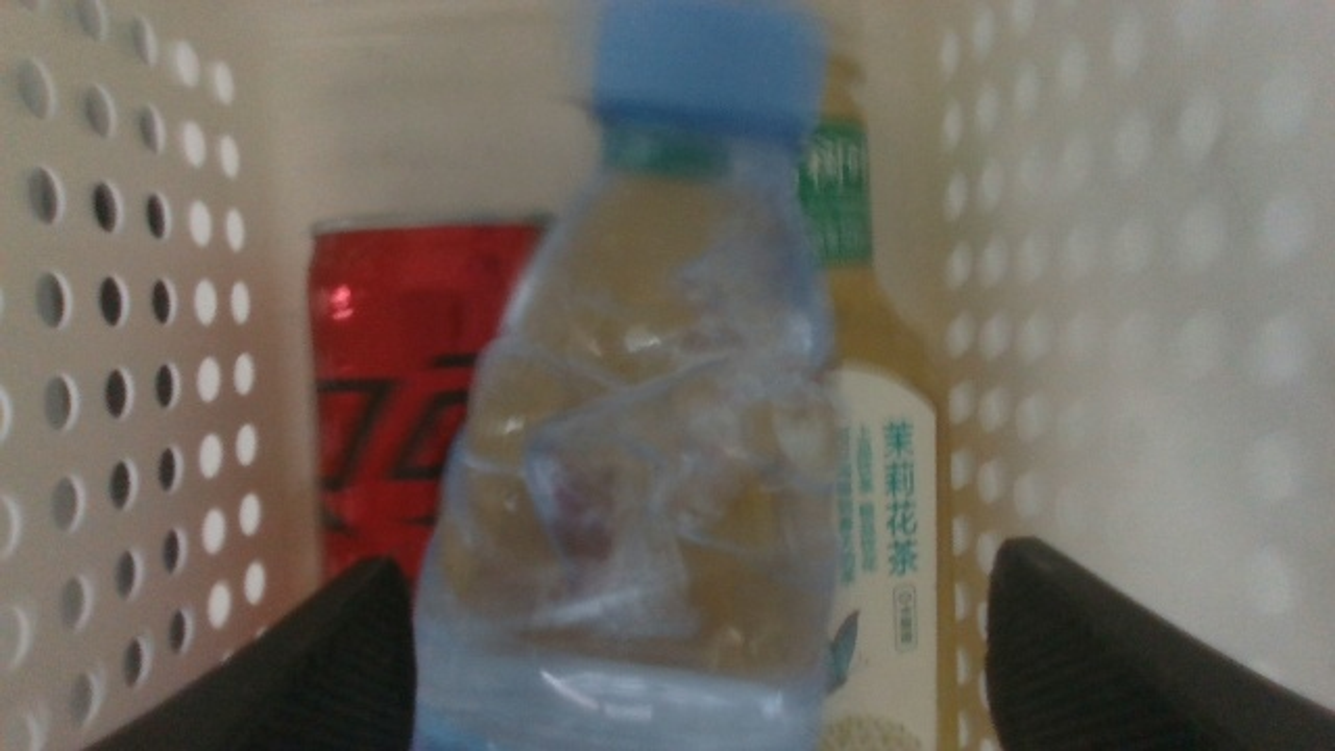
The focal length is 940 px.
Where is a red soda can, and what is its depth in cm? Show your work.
Location: (399, 397)
Edges: (423, 227), (433, 525)
Apparent span = sqrt((433 - 423)**2 + (525 - 227)**2) = 298 px
True span ~ 6.2 cm
Depth = focal length * true span / apparent span = 940 * 6.2 / 298 = 19.6 cm
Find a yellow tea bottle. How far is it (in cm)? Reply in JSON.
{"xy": [887, 480], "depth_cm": 21.4}
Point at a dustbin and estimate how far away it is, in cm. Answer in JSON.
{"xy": [126, 313], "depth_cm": 18.0}
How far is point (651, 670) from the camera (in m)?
0.173
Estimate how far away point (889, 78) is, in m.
0.239
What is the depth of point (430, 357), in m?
0.197
